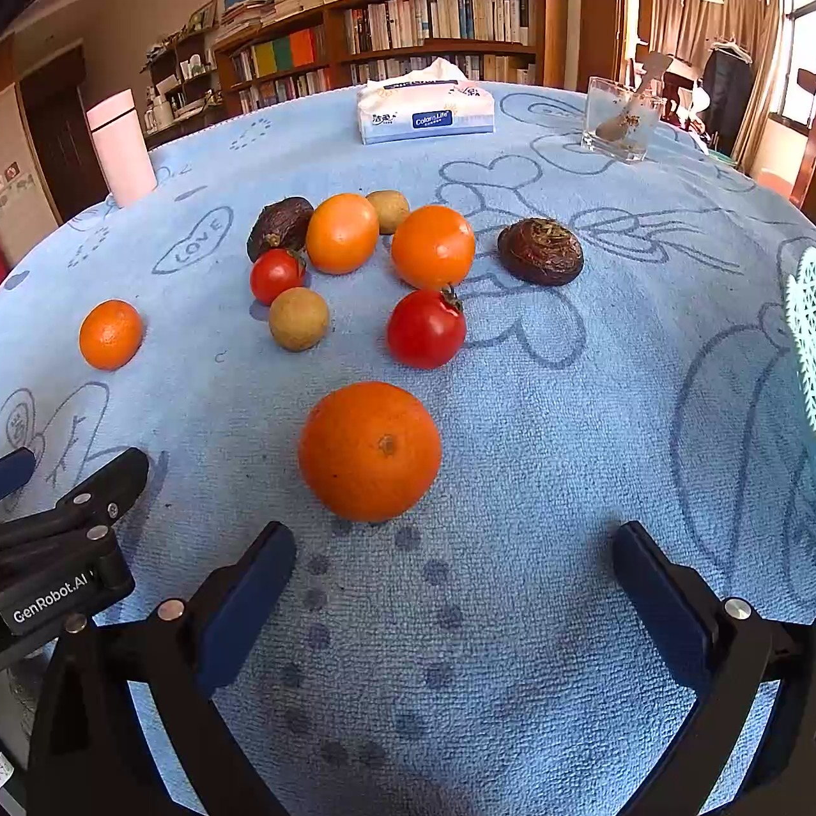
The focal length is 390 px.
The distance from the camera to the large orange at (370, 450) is 9 cm.
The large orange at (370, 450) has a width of 4 cm.
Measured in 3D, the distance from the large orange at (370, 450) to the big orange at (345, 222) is 12 cm.
